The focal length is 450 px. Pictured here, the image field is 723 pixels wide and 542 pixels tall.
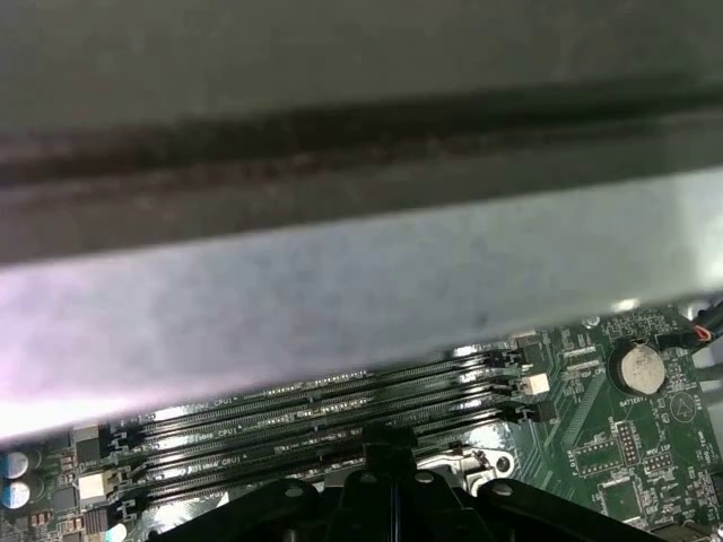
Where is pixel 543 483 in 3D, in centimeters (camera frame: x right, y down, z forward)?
(7.1, 8.1, 17.3)

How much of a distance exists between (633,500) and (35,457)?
22.1 cm

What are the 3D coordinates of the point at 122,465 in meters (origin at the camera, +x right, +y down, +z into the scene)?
(-0.077, 0.061, 0.142)

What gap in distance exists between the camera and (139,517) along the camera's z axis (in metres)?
0.149

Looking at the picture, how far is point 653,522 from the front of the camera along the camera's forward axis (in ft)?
0.580

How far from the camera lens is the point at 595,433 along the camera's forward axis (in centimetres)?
17.9

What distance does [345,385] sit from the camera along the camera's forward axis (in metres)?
0.166

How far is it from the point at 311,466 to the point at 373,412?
0.096 feet

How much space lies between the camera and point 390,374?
0.169 m

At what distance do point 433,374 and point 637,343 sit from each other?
8.7 cm

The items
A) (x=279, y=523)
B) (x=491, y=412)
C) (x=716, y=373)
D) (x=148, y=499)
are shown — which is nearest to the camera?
(x=279, y=523)

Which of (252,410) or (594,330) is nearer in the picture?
(252,410)

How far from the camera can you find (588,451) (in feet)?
0.583

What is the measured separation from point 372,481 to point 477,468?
75mm

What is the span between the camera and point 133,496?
143 mm

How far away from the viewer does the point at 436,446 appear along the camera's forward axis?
167 millimetres

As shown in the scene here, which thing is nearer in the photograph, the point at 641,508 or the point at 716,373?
the point at 641,508

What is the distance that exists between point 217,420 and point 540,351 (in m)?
0.119

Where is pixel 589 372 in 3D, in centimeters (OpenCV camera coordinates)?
(9.4, 4.0, 18.4)

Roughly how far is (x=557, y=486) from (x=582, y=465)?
0.013 metres

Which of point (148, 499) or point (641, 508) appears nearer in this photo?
point (148, 499)

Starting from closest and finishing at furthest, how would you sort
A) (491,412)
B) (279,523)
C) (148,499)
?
(279,523) → (148,499) → (491,412)

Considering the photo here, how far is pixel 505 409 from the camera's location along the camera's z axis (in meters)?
0.170
